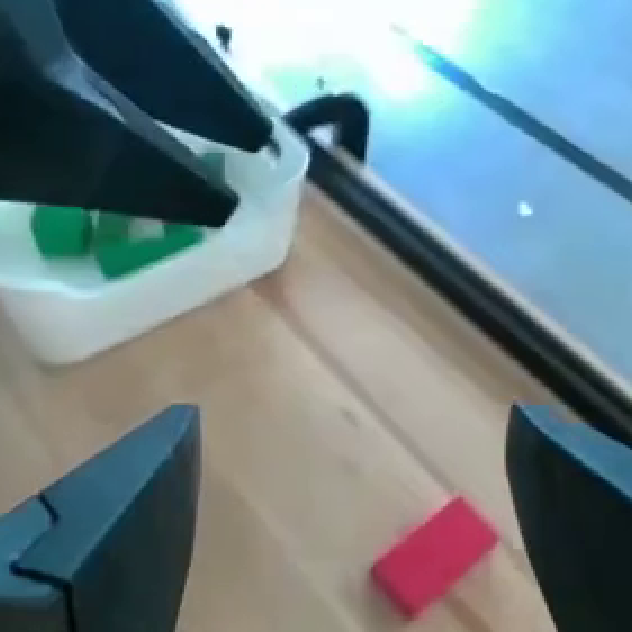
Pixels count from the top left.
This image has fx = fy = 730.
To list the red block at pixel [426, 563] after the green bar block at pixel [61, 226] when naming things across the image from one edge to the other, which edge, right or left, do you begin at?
Left
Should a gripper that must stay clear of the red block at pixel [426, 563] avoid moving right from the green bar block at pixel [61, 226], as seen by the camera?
Yes
